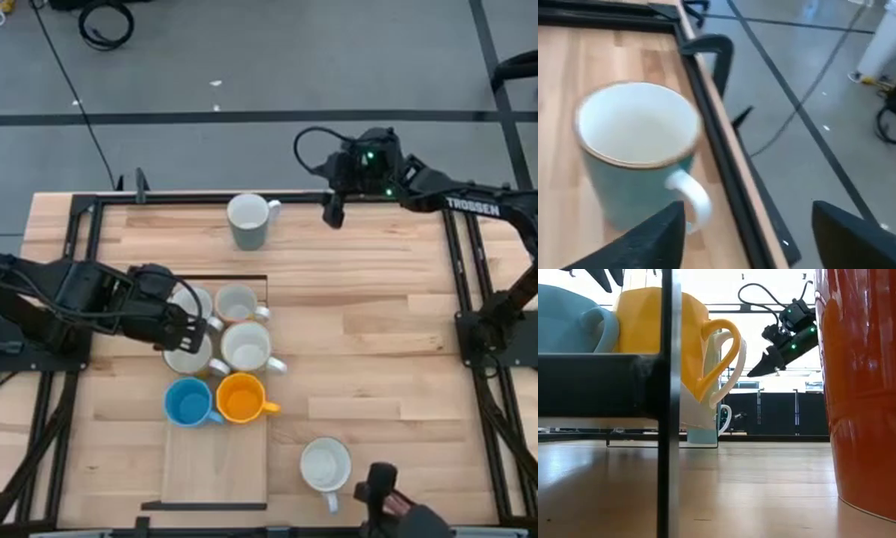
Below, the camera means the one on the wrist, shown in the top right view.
**How far to the left or right of where the gripper is pointing is the mug seen at column 640, row 146? Tell me briefly.**
About 7.1 cm left.

**How much reach is still needed along the approach axis to get level with the mug seen at column 640, row 146? Tell me briefly.**
10.2 cm or so.

